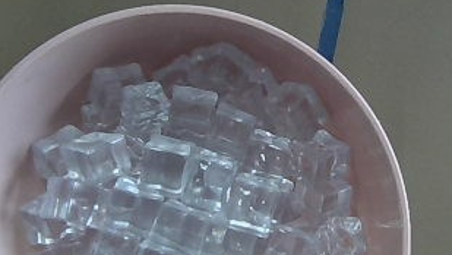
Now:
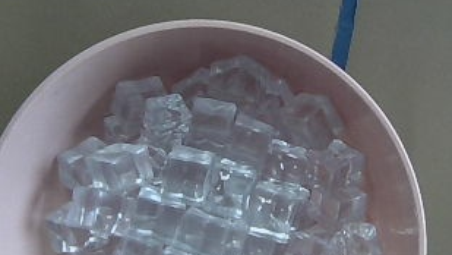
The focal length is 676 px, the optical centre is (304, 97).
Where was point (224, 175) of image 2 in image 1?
[203, 166]
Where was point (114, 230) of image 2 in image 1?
[90, 222]
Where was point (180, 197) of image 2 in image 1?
[158, 188]
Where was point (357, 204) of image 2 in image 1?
[342, 197]
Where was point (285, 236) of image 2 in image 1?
[266, 230]
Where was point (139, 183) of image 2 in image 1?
[116, 174]
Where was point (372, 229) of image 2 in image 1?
[357, 223]
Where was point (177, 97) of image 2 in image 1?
[156, 85]
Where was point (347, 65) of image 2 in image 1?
[335, 54]
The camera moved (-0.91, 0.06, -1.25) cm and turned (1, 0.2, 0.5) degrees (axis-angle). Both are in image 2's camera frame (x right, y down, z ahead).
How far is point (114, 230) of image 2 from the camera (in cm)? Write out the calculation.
In image 1: (90, 222)
Lens distortion: small
Corrected for the turn = (90, 222) rotated by (-1, -0.2, -0.5) degrees = (88, 236)
Disparity in x = 88 - 114 = -26 px
Pixels from centre = 88 - 304 = -216 px
Depth = (focal length * move right - pixels from centre * move ahead) / disparity = (676 * (-0.91) - (-216) * (-1.25)) / (-26) = (-615.16 - 270) / (-26) = -885.16 / (-26) = 34.0 cm
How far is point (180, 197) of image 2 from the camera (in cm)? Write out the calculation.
In image 1: (158, 188)
Lens distortion: small
Corrected for the turn = (158, 188) rotated by (-1, -0.2, -0.5) degrees = (156, 201)
Disparity in x = 156 - 180 = -24 px
Pixels from centre = 156 - 304 = -148 px
Depth = (focal length * move right - pixels from centre * move ahead) / disparity = (676 * (-0.91) - (-148) * (-1.25)) / (-24) = (-615.16 - 185) / (-24) = -800.16 / (-24) = 33.3 cm
